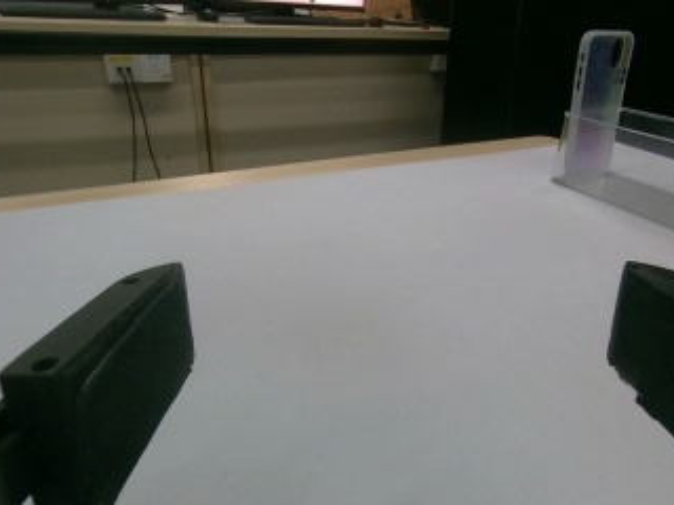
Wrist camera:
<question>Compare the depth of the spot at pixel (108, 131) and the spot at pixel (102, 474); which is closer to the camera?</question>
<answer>spot at pixel (102, 474)</answer>
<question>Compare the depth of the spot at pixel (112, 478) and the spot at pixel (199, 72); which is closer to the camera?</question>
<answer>spot at pixel (112, 478)</answer>
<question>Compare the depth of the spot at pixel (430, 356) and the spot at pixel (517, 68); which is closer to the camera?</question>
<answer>spot at pixel (430, 356)</answer>
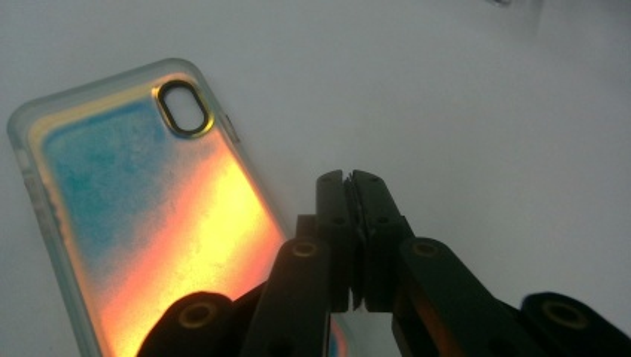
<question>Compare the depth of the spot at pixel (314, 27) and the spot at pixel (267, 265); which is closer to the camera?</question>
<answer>spot at pixel (267, 265)</answer>
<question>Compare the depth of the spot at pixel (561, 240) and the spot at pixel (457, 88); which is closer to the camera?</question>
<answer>spot at pixel (561, 240)</answer>
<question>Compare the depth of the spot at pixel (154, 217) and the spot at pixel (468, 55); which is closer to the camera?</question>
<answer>spot at pixel (154, 217)</answer>
